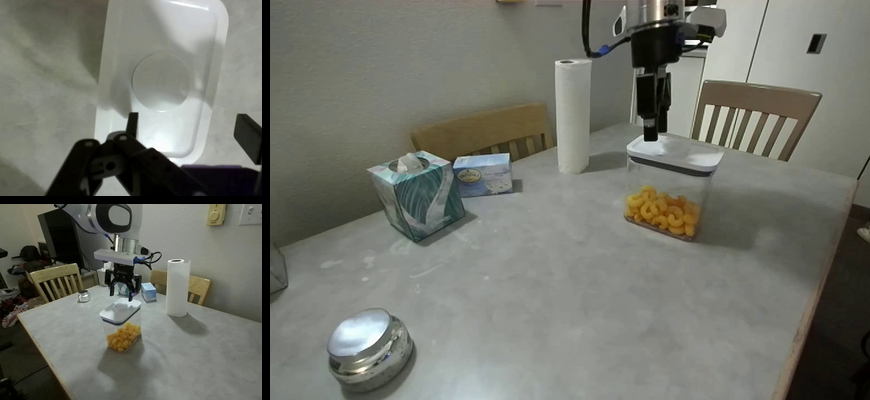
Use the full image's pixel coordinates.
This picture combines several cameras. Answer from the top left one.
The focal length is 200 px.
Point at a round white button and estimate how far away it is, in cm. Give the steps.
Pixel: (161, 82)
Endpoints: (135, 95), (187, 68)
Apparent size = √((187 - 135)² + (95 - 68)²) = 59 px
Physical size ≈ 5.3 cm
Distance = focal length × physical size / apparent size = 200 × 5.3 / 59 = 18.0 cm
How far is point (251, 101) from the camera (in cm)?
37.3
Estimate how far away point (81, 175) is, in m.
0.087
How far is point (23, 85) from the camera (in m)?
0.317
